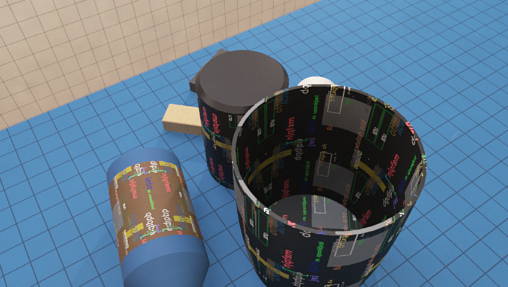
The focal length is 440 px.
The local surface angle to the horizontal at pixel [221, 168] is 90°.
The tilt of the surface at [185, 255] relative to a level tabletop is 45°.
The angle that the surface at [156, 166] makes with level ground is 23°.
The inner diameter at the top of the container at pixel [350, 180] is 4 inches.
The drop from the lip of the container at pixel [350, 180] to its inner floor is 5 inches.
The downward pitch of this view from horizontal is 50°.
